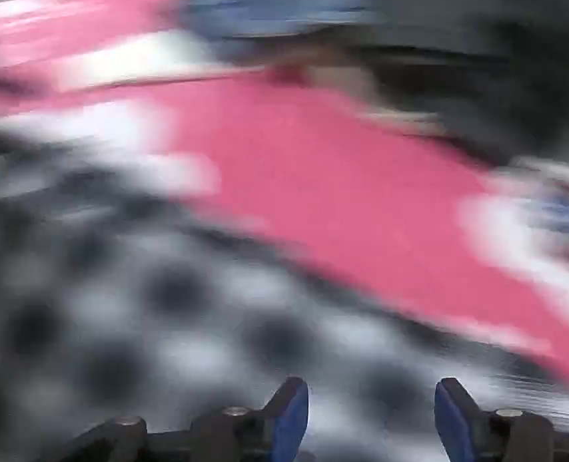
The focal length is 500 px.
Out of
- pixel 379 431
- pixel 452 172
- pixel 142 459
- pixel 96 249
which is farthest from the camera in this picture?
pixel 452 172

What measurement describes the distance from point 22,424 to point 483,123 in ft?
1.191

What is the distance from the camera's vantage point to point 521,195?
0.330 m

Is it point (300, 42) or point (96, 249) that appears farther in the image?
point (300, 42)

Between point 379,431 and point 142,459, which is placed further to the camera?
point 379,431

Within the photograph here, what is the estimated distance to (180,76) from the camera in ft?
1.332

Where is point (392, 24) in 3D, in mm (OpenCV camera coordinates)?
(76, -158, 349)

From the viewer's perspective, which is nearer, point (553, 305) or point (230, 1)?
point (553, 305)

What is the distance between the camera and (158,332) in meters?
0.232

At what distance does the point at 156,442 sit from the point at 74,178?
0.856 feet

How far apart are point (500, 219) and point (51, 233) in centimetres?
28.4

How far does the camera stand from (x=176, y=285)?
0.252m

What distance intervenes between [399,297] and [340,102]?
0.638 feet

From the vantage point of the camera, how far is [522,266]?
11.07 inches

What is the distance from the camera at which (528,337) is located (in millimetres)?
244

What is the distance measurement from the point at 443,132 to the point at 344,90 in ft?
0.296

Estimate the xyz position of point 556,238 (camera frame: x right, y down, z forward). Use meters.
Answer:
(0.183, 0.002, 0.301)

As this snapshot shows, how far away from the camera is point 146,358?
22.2 cm

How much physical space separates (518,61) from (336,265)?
0.705 feet

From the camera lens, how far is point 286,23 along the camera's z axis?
405mm

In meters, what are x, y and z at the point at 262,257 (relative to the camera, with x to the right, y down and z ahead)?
(-0.012, 0.014, 0.272)

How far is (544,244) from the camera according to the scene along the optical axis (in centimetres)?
29.6

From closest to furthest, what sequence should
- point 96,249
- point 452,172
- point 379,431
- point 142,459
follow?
1. point 142,459
2. point 379,431
3. point 96,249
4. point 452,172
